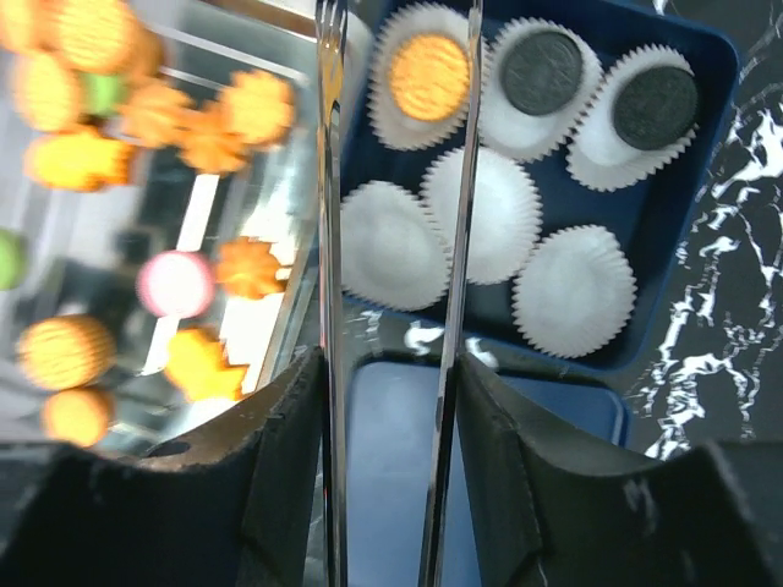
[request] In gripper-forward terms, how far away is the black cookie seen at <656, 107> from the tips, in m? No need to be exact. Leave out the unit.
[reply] 0.17
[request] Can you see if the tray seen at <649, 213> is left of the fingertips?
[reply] Nope
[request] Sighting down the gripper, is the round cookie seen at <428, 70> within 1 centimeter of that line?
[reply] Nope
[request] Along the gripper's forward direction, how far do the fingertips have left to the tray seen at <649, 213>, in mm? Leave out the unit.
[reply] 147
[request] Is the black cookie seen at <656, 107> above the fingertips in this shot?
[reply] Yep
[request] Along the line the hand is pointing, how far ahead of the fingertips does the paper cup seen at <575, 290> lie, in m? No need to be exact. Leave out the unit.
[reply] 0.12
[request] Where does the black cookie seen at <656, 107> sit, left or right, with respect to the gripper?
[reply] right
